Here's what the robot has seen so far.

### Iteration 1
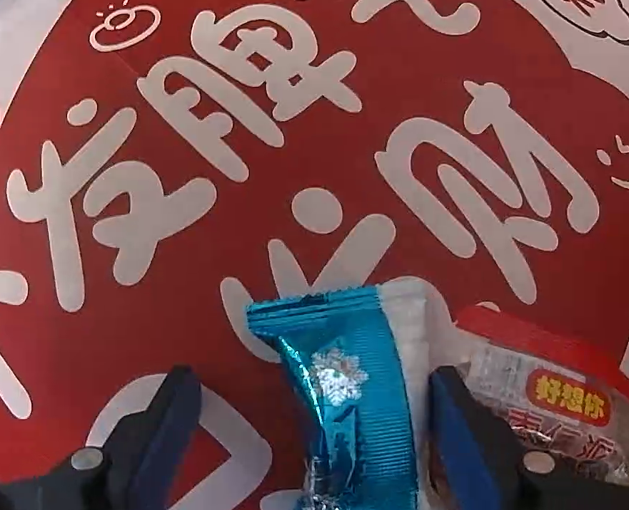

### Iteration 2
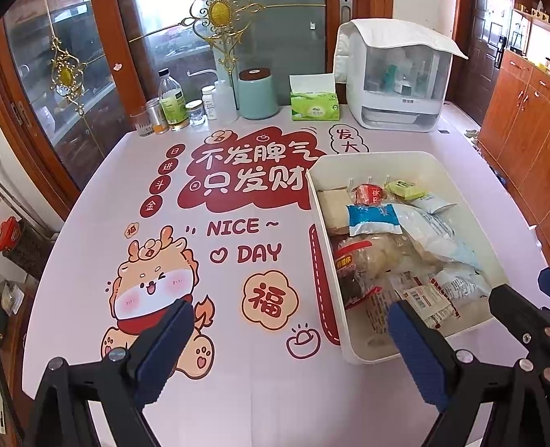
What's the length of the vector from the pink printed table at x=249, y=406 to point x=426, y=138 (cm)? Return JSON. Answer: {"value_cm": 69.9}
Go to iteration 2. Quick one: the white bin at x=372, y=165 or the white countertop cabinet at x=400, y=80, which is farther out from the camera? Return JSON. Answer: {"value": "white countertop cabinet"}
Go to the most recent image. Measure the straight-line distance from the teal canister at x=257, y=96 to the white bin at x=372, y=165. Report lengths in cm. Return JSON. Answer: {"value_cm": 37.1}
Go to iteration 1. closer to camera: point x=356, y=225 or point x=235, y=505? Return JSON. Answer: {"value": "point x=235, y=505"}
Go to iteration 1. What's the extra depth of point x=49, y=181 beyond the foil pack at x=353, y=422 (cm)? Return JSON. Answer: {"value_cm": 3.7}
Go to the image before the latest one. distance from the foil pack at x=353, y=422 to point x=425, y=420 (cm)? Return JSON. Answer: {"value_cm": 1.9}
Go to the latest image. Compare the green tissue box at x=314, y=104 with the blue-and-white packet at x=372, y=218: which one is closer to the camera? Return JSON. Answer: {"value": "blue-and-white packet"}
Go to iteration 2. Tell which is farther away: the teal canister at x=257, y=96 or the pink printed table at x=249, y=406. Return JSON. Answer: {"value": "teal canister"}
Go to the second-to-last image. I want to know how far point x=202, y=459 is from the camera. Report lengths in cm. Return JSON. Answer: {"value_cm": 11.2}
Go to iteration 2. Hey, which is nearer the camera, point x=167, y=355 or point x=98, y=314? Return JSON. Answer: {"value": "point x=167, y=355"}
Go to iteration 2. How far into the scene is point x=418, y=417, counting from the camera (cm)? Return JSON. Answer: {"value_cm": 20.1}
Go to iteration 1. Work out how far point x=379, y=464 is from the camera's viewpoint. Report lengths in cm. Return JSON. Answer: {"value_cm": 9.5}
